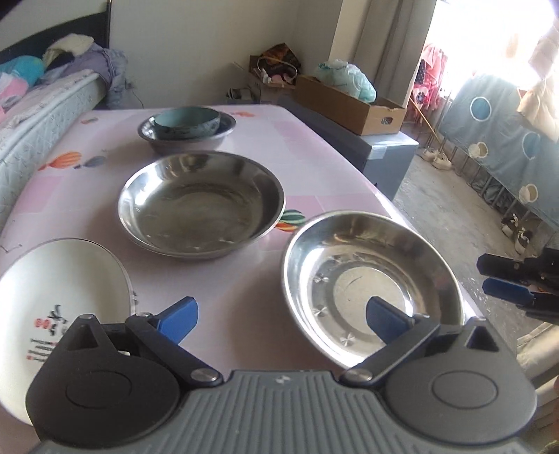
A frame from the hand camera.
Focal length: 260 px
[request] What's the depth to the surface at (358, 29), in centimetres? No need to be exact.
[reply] Roughly 107 centimetres.
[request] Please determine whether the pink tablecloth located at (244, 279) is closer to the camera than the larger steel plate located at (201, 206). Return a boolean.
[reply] True
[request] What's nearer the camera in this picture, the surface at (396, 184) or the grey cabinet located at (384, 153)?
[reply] Pretty sure it's the grey cabinet located at (384, 153).
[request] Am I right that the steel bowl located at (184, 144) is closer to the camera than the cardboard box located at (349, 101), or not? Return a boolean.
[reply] True
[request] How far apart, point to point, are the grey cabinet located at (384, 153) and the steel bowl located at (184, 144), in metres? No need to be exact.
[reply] I get 0.73 metres.
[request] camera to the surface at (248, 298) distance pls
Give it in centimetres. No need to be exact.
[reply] 24 centimetres, roughly.
